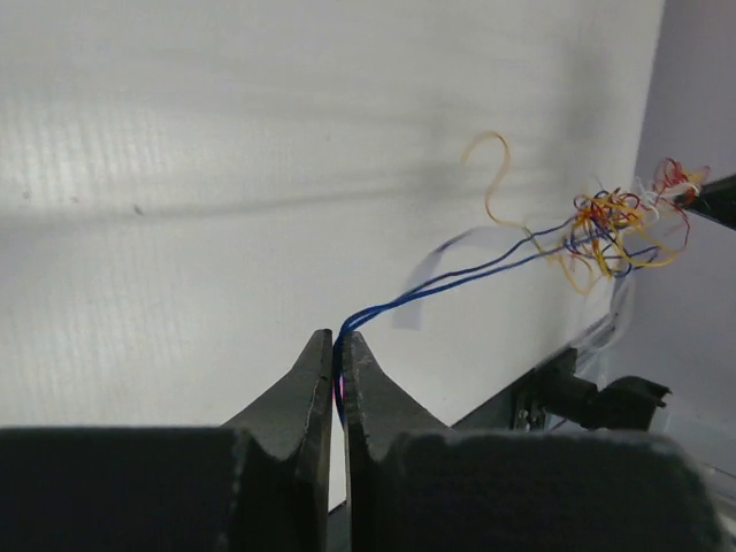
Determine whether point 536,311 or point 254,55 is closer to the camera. Looks like point 254,55.
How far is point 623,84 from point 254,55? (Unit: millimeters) About 638 millimetres apart.
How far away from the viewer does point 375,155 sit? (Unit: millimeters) 373 millimetres from the camera.
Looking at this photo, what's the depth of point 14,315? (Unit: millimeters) Depth: 219 millimetres.
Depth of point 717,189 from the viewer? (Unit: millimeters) 507 millimetres or so.
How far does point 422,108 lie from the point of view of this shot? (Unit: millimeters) Roughly 401 millimetres from the viewpoint.
